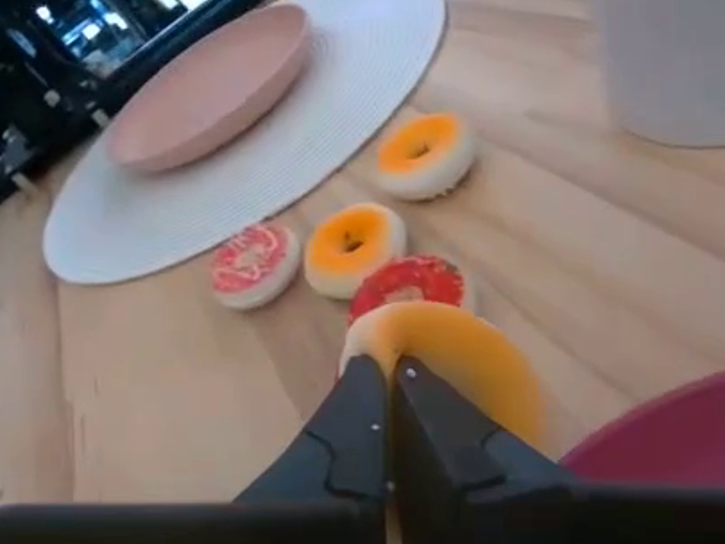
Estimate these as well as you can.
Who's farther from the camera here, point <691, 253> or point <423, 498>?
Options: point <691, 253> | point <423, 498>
point <691, 253>
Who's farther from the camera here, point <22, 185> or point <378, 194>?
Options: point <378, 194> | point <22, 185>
point <22, 185>
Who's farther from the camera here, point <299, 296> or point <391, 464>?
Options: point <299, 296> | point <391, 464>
point <299, 296>
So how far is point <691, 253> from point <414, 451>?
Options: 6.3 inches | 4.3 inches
6.3 inches
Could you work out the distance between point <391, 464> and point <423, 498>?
0.5 inches.
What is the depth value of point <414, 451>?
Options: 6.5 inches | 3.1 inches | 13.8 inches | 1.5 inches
3.1 inches
